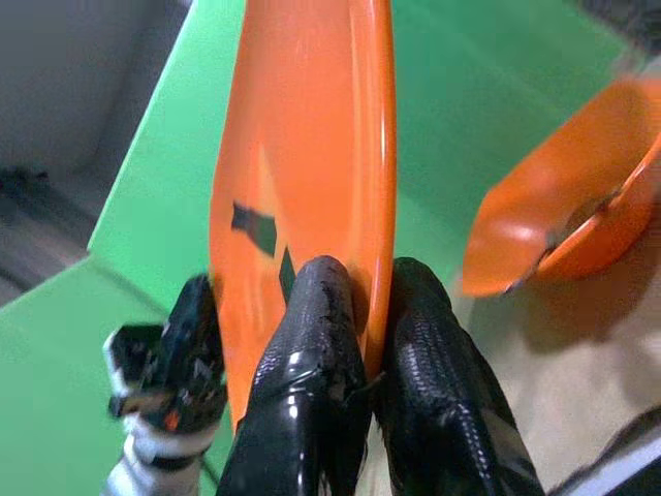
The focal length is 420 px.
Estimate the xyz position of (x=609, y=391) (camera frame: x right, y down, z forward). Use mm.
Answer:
(156, 80, 231)

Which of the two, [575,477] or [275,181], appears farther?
[575,477]

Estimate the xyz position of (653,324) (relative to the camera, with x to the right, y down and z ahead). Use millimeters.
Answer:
(181, 44, 232)

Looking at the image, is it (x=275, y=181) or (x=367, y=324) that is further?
(x=275, y=181)

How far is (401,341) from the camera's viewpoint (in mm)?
66

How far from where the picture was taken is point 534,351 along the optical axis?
0.31 m

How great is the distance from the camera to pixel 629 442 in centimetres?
21.1

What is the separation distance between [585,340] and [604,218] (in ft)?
0.26

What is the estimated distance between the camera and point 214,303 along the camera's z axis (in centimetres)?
28.1

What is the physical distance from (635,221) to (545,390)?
0.410 ft

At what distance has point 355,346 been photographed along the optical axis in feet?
0.22

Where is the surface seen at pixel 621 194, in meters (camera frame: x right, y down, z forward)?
(0.176, -0.031, 0.249)

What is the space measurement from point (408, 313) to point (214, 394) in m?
0.26

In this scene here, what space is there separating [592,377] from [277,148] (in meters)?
0.23

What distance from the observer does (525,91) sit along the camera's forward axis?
0.47m

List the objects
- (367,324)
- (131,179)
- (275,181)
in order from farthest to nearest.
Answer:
1. (131,179)
2. (275,181)
3. (367,324)

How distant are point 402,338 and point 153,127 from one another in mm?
645

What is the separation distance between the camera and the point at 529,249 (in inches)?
15.59

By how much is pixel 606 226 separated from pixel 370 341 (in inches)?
10.18

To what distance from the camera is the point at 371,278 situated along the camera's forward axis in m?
0.07

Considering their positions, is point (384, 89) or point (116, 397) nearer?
point (384, 89)

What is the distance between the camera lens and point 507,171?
0.50 metres

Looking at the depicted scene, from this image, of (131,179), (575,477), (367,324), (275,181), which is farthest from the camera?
(131,179)
